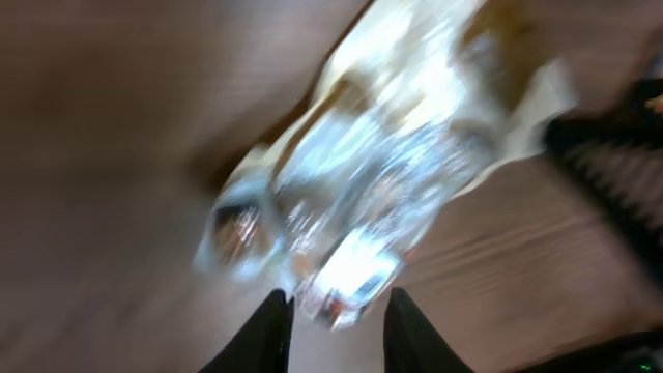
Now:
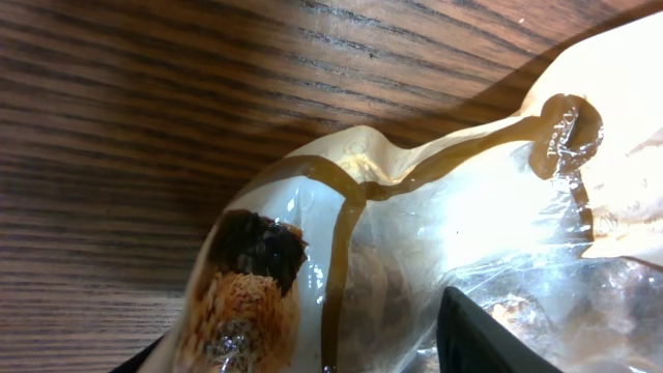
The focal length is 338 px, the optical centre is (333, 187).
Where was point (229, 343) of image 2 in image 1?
on the gripper
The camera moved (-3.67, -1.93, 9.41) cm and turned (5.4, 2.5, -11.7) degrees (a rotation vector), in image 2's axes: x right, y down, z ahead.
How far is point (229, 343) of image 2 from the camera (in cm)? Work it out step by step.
Match in image 1: it moves with the camera, so can't triangulate
Depth ≈ 5.8 cm
